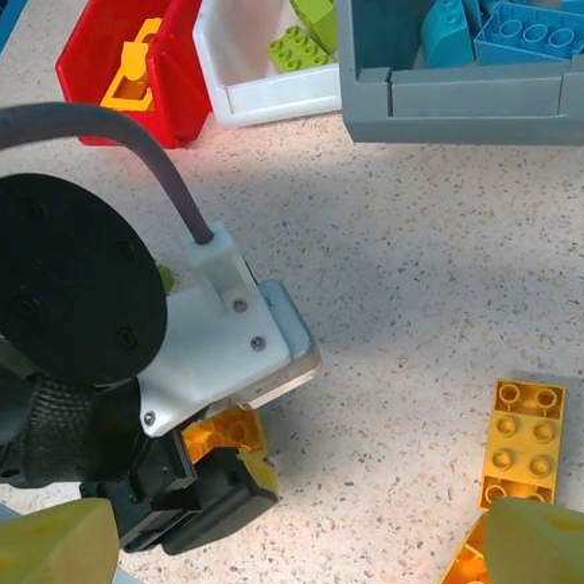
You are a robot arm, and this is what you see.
Prompt: Where should a highlight box go to cover the grey bin near x=577, y=101, left or right?
Response: right

Prompt: If this picture were projected onto a translucent screen, which side would the grey bin near x=577, y=101 be on for someone watching from behind it: left or right?
Response: left

Prompt: If the right side of the image is trimmed away right up to the gripper, is the studded blue brick near x=446, y=39 removed?
Response: yes

Prompt: Turn the picture a full 360 degrees. Is the studded blue brick near x=446, y=39 now to the left or right of the small green brick near x=294, y=53?
Response: right

